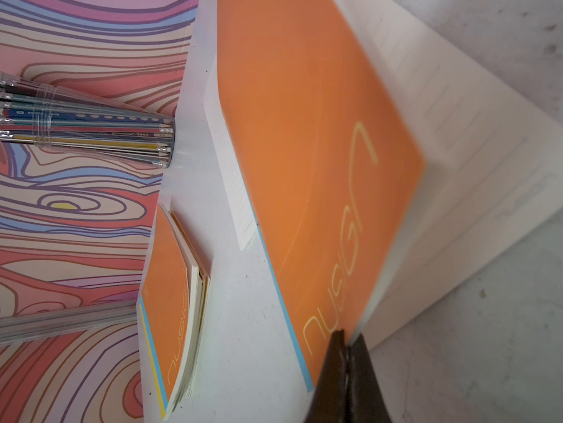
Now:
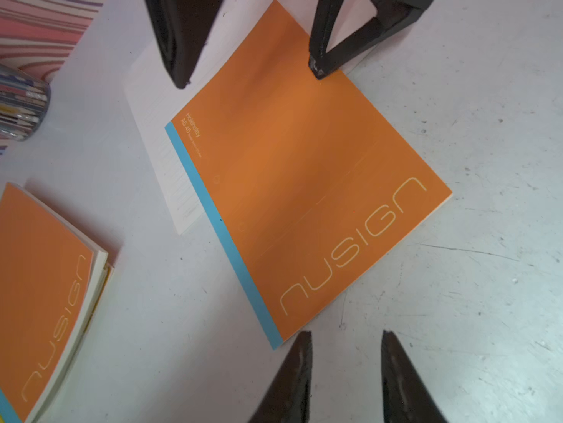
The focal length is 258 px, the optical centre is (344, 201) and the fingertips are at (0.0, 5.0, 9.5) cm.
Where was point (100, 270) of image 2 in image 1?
[195, 281]
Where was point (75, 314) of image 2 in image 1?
[186, 318]
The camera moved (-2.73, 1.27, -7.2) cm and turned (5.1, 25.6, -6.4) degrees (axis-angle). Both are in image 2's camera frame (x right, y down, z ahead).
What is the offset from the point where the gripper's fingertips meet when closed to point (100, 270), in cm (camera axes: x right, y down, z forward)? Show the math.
In image 1: (195, 281)
Lens distortion: small
Corrected for the turn = (195, 281) rotated by (-5.1, -25.6, 6.4) degrees = (-65, 324)
Disparity in x = -65 - 100 = -165 px
Pixels from centre = -65 - 344 = -409 px
Depth = (focal length · move right - pixels from centre · move ahead) / disparity = (258 · (-2.73) - (-409) · (-7.2)) / (-165) = (-704.34 - 2944.8) / (-165) = -3649.14 / (-165) = 22.1 cm
Right of the camera ≈ -21.0 cm
Down from the camera ≈ 5.5 cm
Offset = (right, down, depth) - fingertips = (-21.0, 5.5, 22.1) - (0.0, 5.0, 9.5) = (-21.0, 0.5, 12.6) cm
Between the fingers? no
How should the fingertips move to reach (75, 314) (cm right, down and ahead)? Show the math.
In image 1: (186, 318)
Lens distortion: small
Corrected for the turn = (186, 318) rotated by (-5.1, -25.6, 6.4) degrees = (-106, 391)
Disparity in x = -106 - 75 = -181 px
Pixels from centre = -106 - 344 = -450 px
Depth = (focal length · move right - pixels from centre · move ahead) / disparity = (258 · (-2.73) - (-450) · (-7.2)) / (-181) = (-704.34 - 3240) / (-181) = -3944.34 / (-181) = 21.8 cm
Right of the camera ≈ -22.8 cm
Down from the camera ≈ 9.0 cm
Offset = (right, down, depth) - fingertips = (-22.8, 9.0, 21.8) - (0.0, 5.0, 9.5) = (-22.8, 4.0, 12.3) cm
Between the fingers? no
